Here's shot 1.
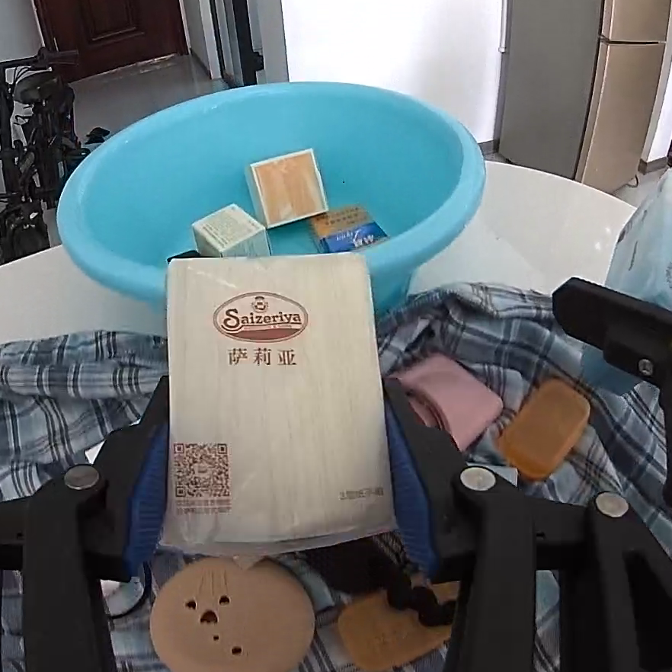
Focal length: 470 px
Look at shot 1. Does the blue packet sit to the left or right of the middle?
Right
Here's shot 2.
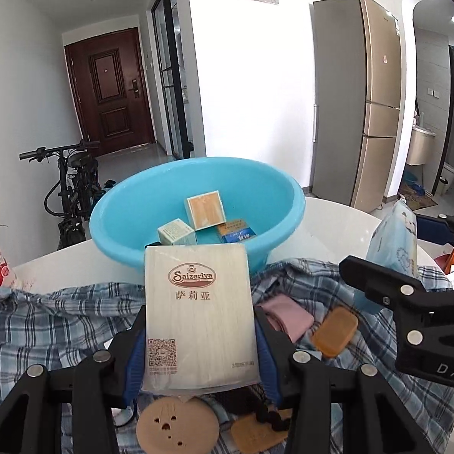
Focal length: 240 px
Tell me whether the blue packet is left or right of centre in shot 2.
Right
